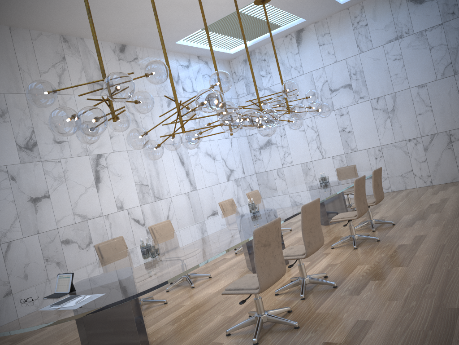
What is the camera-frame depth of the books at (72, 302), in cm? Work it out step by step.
Opposite edges: (49, 308), (91, 295)
True size across the view: about 33.5 cm
Size in pixels = sqrt((91 - 49)^2 + (308 - 295)^2) = 44 px
Focal length: about 400 px
Distance from the camera = focal length * true size / size in pixels = 400 * 33.5 / 44 = 304.5 cm
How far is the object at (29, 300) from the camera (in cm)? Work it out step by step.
Opposite edges: (20, 301), (38, 298)
True size across the view: about 16.8 cm
Size in pixels = sqrt((38 - 20)^2 + (301 - 298)^2) = 18 px
Distance from the camera = focal length * true size / size in pixels = 400 * 16.8 / 18 = 373.3 cm
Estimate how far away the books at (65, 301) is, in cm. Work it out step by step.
Opposite edges: (50, 307), (77, 295)
True size across the view: about 24.1 cm
Size in pixels = sqrt((77 - 50)^2 + (307 - 295)^2) = 30 px
Distance from the camera = focal length * true size / size in pixels = 400 * 24.1 / 30 = 321.3 cm
